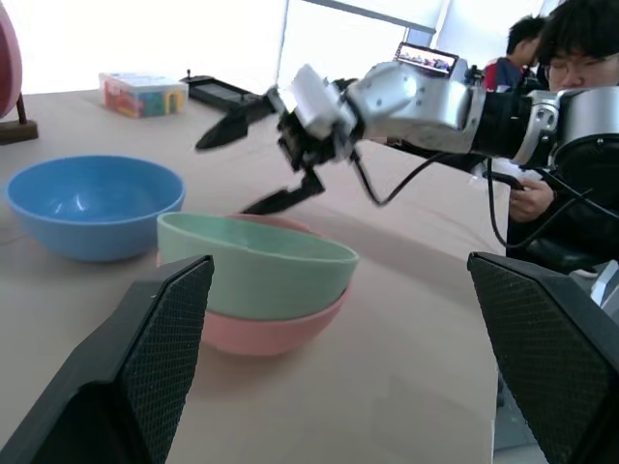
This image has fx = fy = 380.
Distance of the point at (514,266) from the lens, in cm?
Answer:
8.4 centimetres
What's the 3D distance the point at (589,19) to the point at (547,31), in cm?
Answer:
8.4 centimetres
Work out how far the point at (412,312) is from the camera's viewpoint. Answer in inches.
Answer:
13.2 inches
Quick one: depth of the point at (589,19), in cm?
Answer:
80.7 centimetres
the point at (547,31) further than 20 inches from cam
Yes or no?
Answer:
yes
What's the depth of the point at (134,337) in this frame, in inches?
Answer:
2.5 inches
